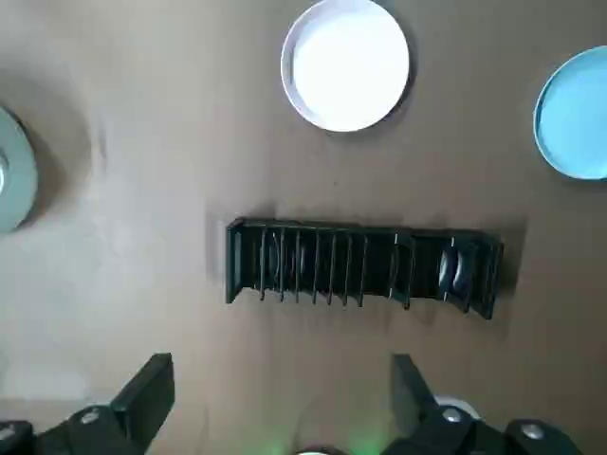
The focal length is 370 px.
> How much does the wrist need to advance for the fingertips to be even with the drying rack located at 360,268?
approx. 0.411 m
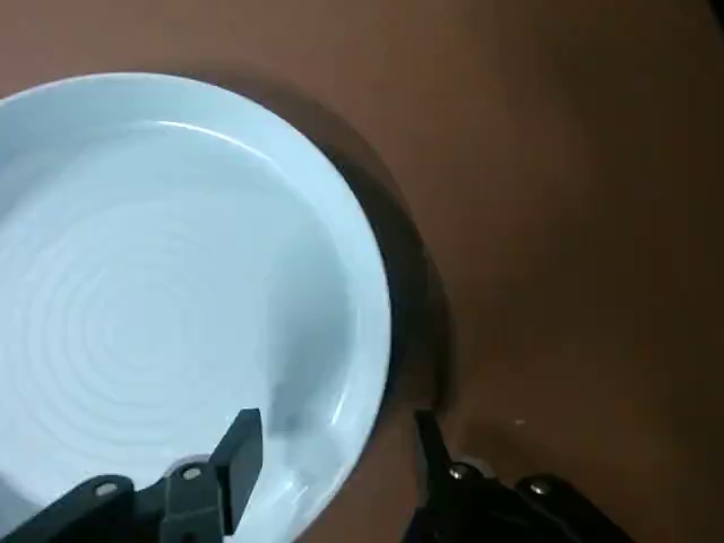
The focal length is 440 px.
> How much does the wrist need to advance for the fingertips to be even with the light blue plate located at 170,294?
approx. 0.011 m
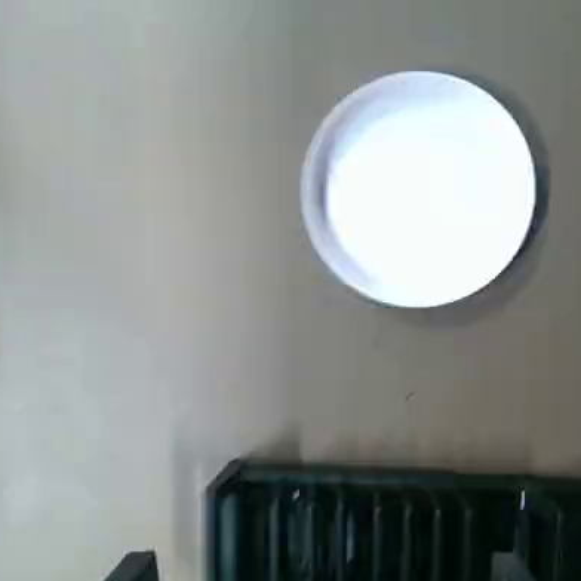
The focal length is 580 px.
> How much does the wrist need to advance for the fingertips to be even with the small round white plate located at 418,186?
approx. 0.347 m
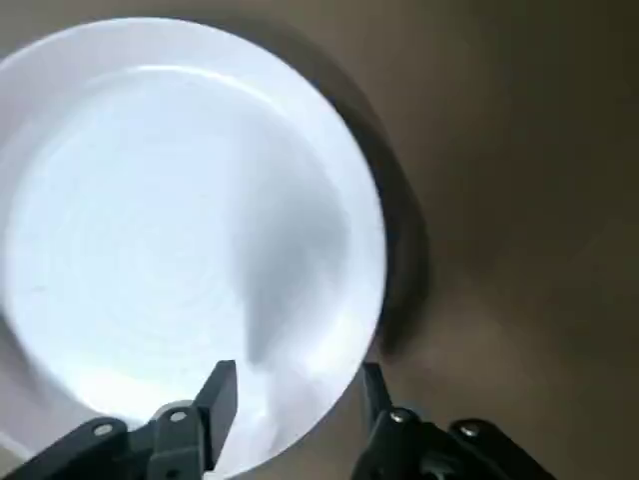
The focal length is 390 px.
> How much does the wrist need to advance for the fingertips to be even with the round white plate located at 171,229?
approx. 0.013 m
